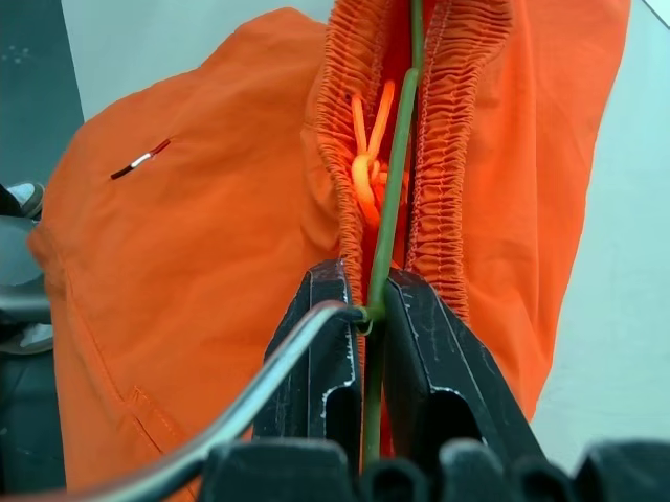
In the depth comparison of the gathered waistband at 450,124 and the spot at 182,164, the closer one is the gathered waistband at 450,124.
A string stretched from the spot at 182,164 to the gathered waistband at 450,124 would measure 15.1 cm.
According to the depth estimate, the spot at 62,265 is 20.8 cm from the camera.
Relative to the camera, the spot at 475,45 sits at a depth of 12.0 cm.
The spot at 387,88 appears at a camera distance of 12.1 cm.
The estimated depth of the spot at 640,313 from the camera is 20.9 cm.
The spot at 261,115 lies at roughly 22.6 cm from the camera.
